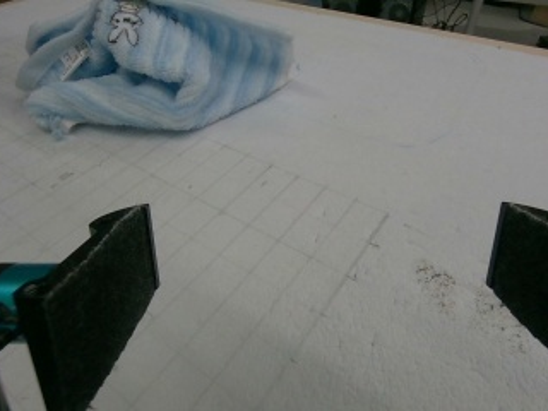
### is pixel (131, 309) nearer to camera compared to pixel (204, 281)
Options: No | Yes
Yes

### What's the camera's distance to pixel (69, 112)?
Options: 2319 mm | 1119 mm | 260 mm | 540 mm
260 mm

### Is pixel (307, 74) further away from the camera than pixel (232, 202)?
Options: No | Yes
Yes

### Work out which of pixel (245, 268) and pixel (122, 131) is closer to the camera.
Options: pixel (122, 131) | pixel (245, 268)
pixel (245, 268)

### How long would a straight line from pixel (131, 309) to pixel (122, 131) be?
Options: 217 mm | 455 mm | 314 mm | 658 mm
217 mm

